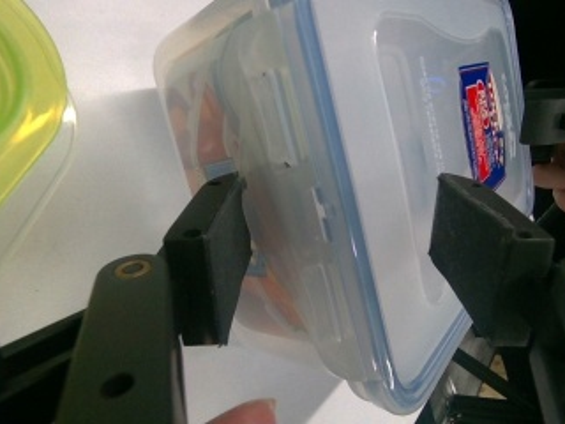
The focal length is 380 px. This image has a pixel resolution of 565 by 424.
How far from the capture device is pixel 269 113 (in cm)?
7.8

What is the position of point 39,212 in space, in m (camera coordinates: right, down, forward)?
(-0.067, 0.000, 0.112)

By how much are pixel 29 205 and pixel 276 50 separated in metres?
0.09

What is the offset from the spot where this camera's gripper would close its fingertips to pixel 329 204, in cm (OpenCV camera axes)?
(-0.5, 0.3, -3.2)

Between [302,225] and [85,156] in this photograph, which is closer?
[302,225]

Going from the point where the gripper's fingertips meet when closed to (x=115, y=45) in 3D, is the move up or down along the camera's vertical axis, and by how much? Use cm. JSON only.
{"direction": "up", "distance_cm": 5.4}

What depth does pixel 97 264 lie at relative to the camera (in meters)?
0.12

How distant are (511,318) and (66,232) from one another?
0.12 meters

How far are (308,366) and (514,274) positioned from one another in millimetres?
116

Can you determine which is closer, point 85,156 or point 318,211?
point 318,211

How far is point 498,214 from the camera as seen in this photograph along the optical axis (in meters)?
0.07

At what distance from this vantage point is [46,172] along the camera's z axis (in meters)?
0.12

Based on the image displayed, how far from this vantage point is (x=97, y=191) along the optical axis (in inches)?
4.92

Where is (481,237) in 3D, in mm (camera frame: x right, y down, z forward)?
(39, 5, 73)

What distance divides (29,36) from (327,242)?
69mm

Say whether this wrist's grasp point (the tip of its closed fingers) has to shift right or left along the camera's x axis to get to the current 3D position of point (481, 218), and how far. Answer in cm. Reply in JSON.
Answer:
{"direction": "right", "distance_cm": 2.5}

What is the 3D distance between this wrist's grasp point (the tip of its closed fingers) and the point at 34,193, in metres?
0.08

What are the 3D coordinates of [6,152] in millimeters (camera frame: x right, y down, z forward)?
(-47, -10, 69)

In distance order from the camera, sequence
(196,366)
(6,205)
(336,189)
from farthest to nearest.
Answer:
(196,366), (6,205), (336,189)

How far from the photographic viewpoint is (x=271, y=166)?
8.2 centimetres

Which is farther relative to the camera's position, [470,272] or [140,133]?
[140,133]

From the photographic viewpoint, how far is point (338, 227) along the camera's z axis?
0.248ft

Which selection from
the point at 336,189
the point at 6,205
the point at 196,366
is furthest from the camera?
the point at 196,366

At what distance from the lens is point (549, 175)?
10.35 inches

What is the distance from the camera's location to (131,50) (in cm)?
14.4

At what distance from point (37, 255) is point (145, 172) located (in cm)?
4.1
